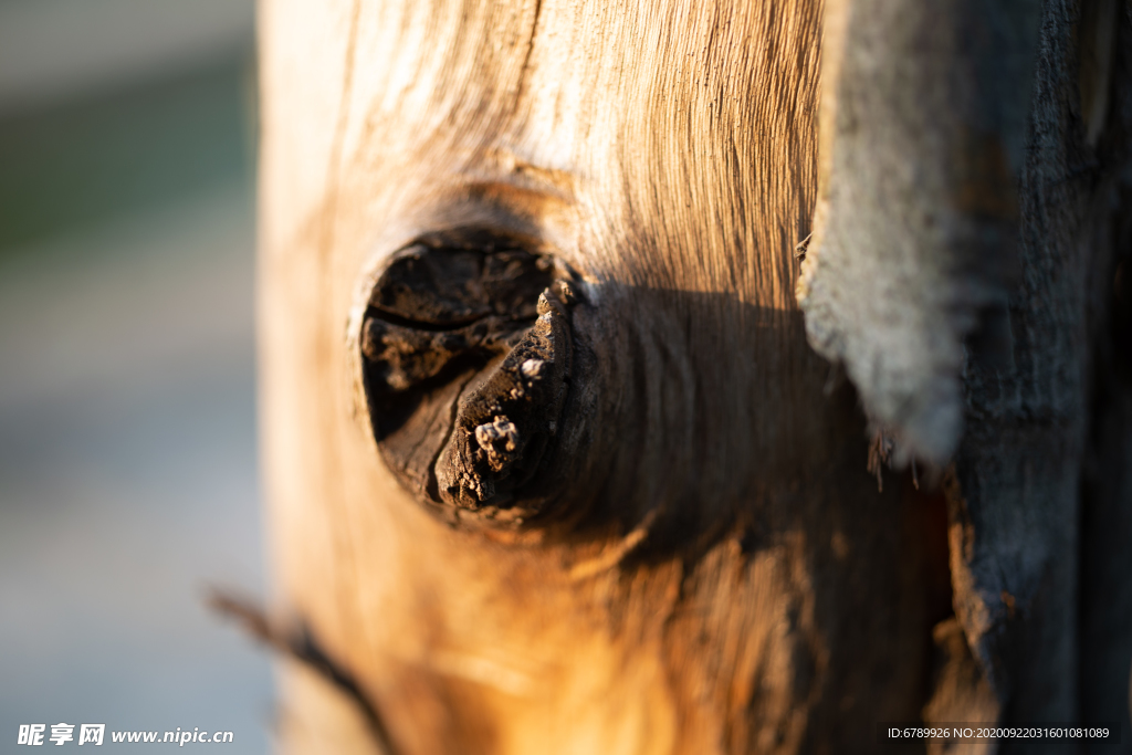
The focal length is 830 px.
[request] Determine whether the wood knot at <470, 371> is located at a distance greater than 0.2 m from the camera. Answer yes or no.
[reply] No.
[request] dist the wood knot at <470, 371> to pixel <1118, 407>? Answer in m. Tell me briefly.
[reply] The distance separating the wood knot at <470, 371> and pixel <1118, 407> is roughly 0.108 m.
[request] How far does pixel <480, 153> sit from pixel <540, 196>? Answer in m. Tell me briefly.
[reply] The distance of pixel <540, 196> from pixel <480, 153> is about 0.012 m.
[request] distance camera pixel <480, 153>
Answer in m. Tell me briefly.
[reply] In camera coordinates, pixel <480, 153> has a depth of 0.122 m.
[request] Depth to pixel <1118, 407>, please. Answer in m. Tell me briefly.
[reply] Pixel <1118, 407> is at a depth of 0.138 m.
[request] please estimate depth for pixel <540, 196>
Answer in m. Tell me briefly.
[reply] Pixel <540, 196> has a depth from the camera of 0.118 m.
